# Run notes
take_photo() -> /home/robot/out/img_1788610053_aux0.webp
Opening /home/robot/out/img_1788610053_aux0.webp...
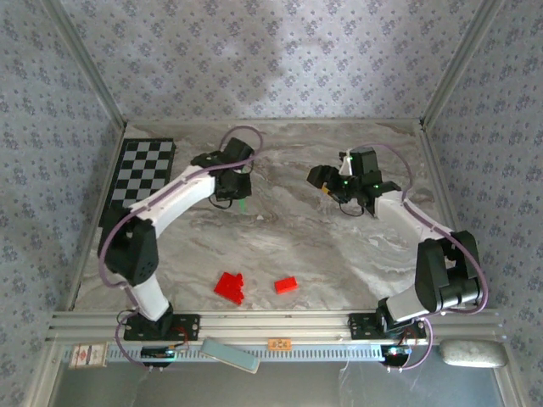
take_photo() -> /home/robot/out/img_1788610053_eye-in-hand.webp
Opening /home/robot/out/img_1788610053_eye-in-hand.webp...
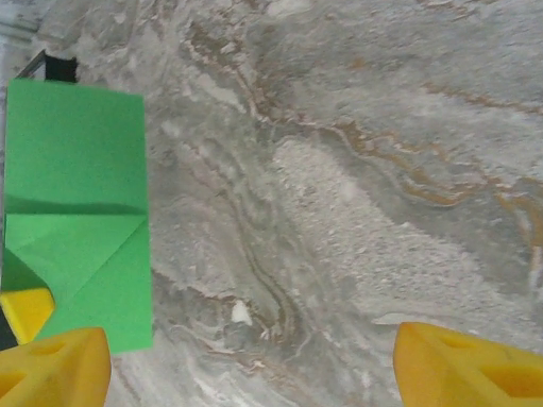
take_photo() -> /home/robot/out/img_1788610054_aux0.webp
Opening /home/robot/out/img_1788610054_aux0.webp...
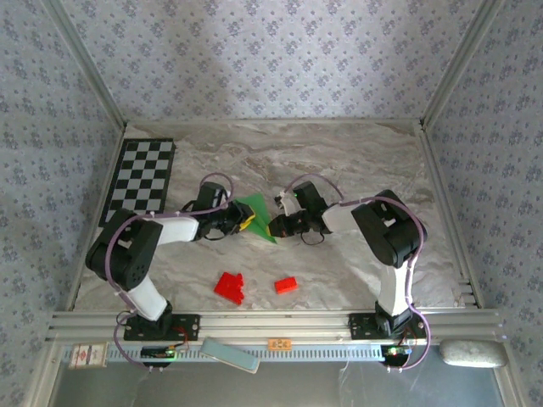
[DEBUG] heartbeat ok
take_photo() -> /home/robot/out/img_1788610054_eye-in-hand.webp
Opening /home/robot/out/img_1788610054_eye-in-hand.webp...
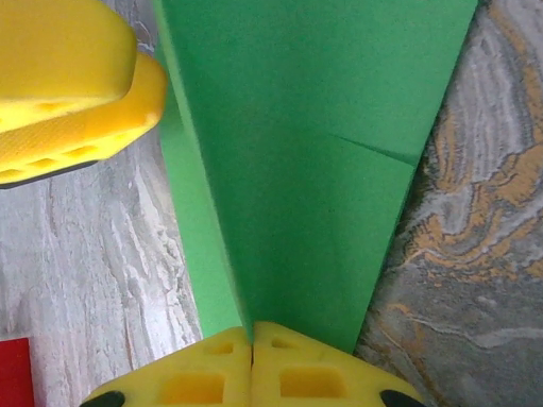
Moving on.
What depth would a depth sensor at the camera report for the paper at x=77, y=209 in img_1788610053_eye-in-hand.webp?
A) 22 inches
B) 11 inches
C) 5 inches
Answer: B)
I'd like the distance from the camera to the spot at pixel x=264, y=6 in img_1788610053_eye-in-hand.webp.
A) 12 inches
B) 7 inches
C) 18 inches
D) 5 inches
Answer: A)
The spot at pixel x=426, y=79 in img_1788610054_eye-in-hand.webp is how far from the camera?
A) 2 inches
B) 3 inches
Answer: B)
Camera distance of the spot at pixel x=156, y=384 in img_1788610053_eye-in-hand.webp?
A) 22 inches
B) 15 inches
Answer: B)
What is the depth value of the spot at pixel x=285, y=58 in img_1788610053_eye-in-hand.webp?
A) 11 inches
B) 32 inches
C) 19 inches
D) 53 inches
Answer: A)
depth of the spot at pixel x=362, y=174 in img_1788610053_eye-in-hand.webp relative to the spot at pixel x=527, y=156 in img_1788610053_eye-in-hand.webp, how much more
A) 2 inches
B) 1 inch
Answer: A)
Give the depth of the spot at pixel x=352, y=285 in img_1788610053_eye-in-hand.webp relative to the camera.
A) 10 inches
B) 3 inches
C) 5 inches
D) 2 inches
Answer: A)
